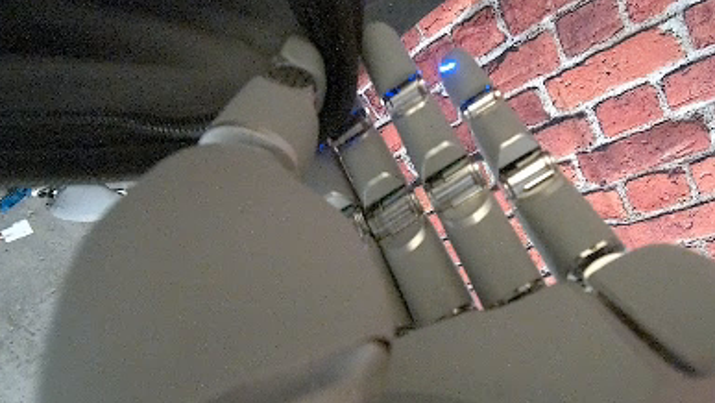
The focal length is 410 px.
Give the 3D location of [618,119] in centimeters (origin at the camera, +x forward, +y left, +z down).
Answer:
(60.2, -40.9, -11.8)

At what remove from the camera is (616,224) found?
2.227ft

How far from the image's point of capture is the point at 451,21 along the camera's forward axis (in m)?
0.669

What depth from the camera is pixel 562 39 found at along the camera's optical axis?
0.591 m

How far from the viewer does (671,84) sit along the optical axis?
0.543 metres

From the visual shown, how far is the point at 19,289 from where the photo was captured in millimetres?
853

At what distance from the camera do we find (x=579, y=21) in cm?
56.9

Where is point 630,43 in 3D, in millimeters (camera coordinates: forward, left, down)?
(547, -390, -206)

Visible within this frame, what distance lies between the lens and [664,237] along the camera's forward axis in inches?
25.24

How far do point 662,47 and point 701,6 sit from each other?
2.28 inches

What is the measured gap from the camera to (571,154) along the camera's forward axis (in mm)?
665

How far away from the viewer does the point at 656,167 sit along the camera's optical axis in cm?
60.2

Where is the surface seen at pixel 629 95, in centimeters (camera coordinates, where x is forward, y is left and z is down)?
(57.8, -41.0, -14.7)
